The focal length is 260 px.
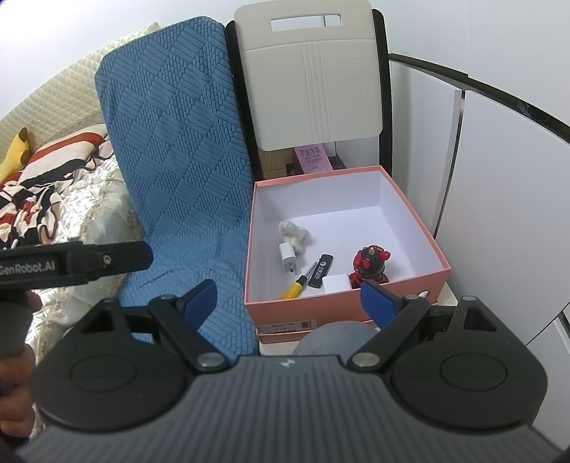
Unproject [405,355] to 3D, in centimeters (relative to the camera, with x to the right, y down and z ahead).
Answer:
(2.8, 3.4, 5.3)

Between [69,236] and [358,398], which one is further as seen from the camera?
[69,236]

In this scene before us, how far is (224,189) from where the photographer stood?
2.071 ft

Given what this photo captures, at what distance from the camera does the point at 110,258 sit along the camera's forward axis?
13.7 cm

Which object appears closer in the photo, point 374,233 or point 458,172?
point 458,172

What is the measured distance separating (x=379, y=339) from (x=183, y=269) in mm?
588

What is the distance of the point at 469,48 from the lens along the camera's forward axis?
30.9cm

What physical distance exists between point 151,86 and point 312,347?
0.605 metres

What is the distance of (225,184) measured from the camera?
623 millimetres

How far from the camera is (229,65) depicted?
468 millimetres

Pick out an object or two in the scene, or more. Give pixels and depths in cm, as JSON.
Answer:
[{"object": "open pink box", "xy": [420, 228], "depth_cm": 42.5}, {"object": "blue quilted cloth", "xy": [177, 160], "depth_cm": 58.7}, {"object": "black stick", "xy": [320, 270], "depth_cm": 51.1}, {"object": "yellow screwdriver", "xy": [297, 285], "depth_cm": 47.7}, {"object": "fuzzy white toy", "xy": [293, 229], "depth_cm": 54.2}]

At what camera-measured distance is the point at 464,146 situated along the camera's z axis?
0.409m

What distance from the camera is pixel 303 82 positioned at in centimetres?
50.9

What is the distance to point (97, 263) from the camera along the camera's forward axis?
4.65 inches

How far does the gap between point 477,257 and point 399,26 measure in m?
0.599

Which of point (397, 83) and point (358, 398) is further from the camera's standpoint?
point (397, 83)

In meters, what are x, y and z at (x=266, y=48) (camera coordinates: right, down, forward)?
(-0.048, -0.351, 0.461)

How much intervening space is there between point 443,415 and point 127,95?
698 mm
